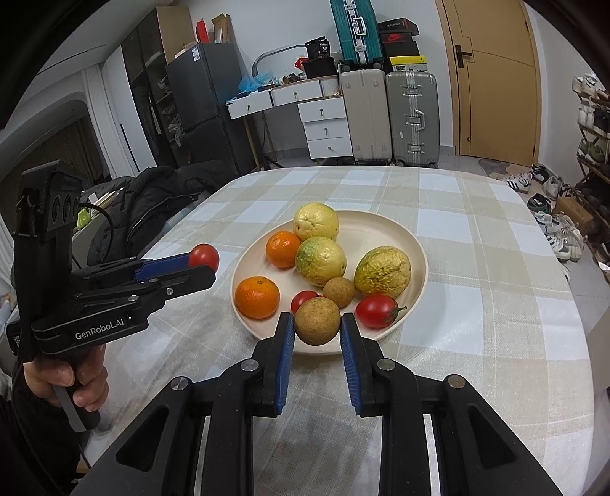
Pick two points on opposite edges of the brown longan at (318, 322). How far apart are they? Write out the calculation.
Physical size ≈ 2.3 cm
Opposite edges: (307, 301), (328, 342)
Apparent size = √((328 - 307)² + (342 - 301)²) = 46 px
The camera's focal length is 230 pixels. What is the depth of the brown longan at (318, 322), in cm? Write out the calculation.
Depth = focal length · physical size / apparent size = 230 · 2.3 / 46 = 11.5 cm
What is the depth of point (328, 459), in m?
0.12
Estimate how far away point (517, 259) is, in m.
0.21
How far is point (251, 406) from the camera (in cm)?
6.3
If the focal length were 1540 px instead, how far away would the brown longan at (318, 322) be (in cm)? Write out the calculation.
Depth = focal length · physical size / apparent size = 1540 · 2.3 / 46 = 77.0 cm
